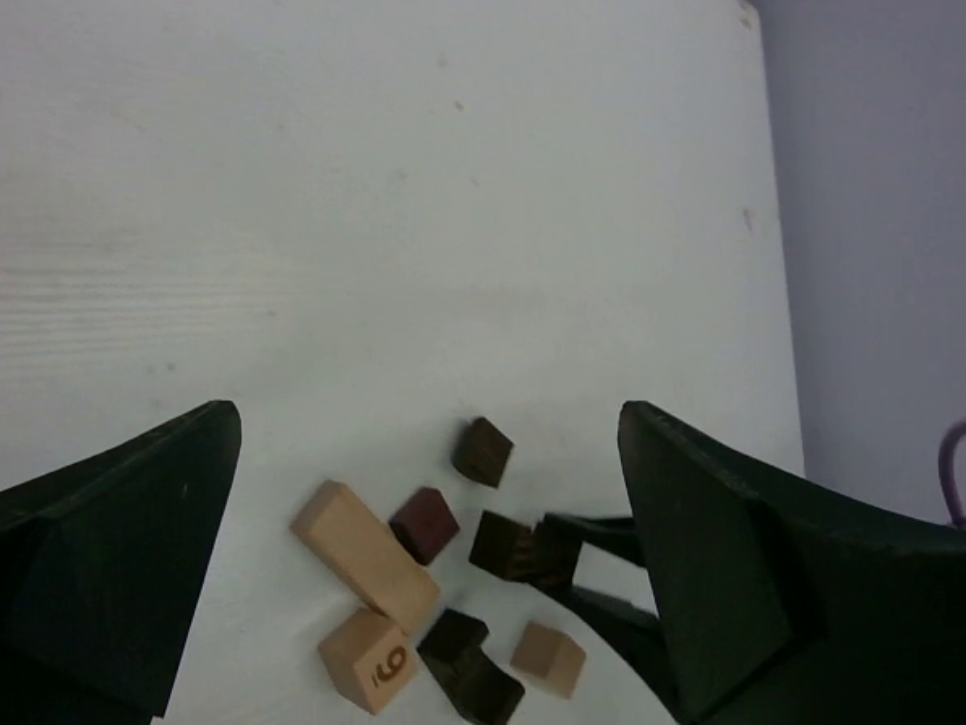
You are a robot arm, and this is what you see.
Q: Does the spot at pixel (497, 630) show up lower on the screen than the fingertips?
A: Yes.
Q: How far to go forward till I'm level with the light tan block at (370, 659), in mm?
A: 8 mm.
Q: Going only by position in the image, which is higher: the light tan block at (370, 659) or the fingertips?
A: The fingertips.
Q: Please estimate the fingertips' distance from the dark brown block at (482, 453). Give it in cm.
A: 24.1 cm.
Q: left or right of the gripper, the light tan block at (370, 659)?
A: Left.
